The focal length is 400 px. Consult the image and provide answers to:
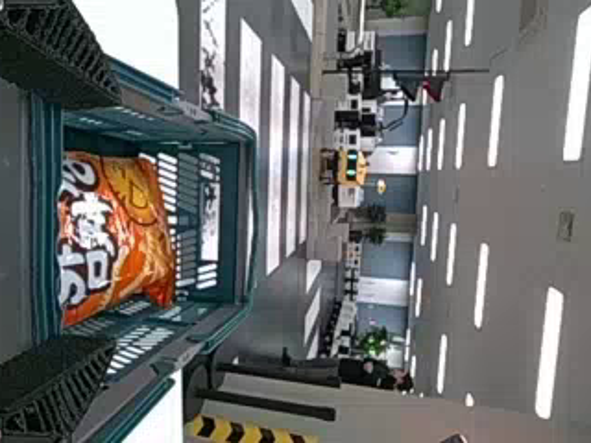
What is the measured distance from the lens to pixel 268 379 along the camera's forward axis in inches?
117.35

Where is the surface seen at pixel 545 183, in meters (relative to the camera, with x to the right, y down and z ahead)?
(2.560, -0.392, 4.333)

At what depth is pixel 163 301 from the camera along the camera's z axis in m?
0.448

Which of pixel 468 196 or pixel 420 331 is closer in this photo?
pixel 468 196

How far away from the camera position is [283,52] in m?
4.328

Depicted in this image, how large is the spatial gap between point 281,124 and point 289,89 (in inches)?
23.59

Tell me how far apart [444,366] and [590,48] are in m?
6.389

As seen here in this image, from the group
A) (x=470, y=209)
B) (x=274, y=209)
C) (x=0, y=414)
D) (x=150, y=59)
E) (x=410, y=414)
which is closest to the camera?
(x=0, y=414)

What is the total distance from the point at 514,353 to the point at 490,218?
82.31 inches

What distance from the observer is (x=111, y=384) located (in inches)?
9.83

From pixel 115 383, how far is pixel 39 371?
0.104 metres

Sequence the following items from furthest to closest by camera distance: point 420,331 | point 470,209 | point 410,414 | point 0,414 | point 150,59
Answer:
point 420,331, point 470,209, point 410,414, point 150,59, point 0,414

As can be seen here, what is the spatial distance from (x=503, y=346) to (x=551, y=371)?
152.6 cm

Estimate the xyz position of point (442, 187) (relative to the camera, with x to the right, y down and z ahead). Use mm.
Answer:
(3104, -733, 8835)

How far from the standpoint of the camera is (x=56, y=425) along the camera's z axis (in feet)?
0.512

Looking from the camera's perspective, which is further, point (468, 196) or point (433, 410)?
point (468, 196)

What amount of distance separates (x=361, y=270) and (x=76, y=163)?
10.714m

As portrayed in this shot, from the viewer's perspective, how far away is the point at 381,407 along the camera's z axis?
2835 mm

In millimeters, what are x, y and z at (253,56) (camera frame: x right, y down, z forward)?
(-352, -1379, 3304)

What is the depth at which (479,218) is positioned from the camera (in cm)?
675.5

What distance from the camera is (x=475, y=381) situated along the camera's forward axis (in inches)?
248.94

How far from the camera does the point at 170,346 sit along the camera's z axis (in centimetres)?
32.5

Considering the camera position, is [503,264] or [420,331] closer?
[503,264]
